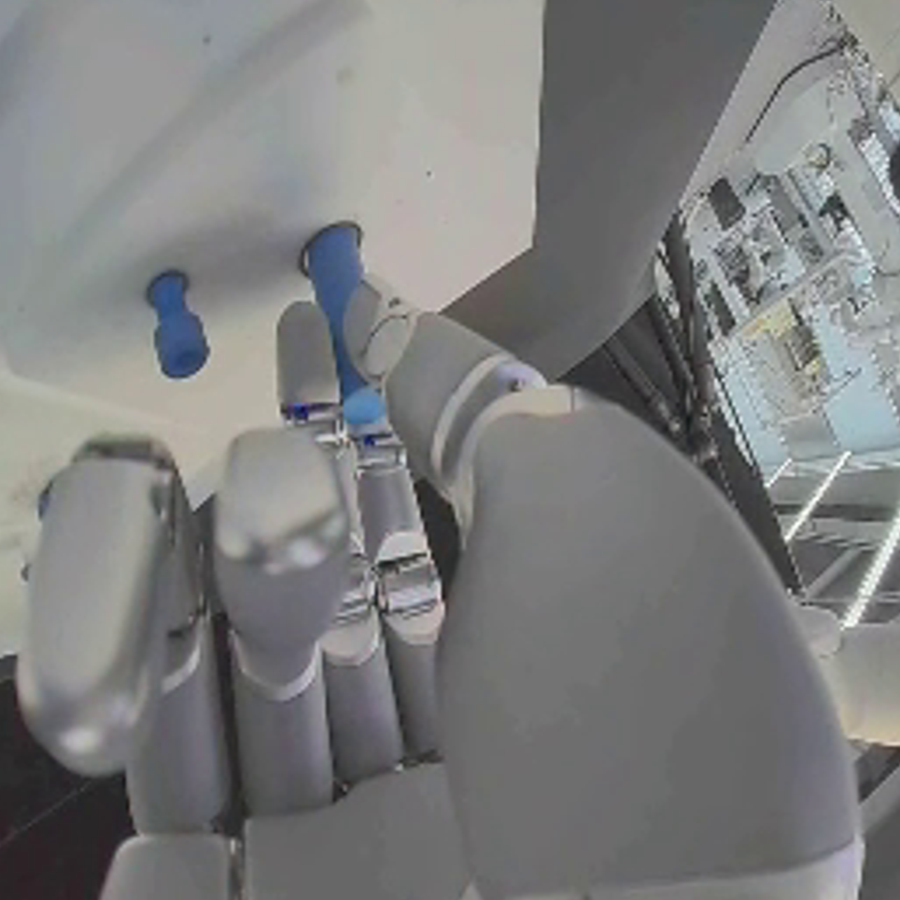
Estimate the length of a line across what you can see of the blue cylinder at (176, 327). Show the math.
Real size: about 2.3 cm
Opposite edges: (163, 275), (189, 377)
Size in the image = sqrt((189 - 163)^2 + (377 - 275)^2) = 105 px
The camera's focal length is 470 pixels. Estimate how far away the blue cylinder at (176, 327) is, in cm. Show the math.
Depth = focal length * real size / size in the image = 470 * 2.3 / 105 = 10.3 cm
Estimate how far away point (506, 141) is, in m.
0.152
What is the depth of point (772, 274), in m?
2.794
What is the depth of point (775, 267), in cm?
277.1
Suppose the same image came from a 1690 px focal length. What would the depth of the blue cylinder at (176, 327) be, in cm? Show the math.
Depth = focal length * real size / size in the image = 1690 * 2.3 / 105 = 37.0 cm
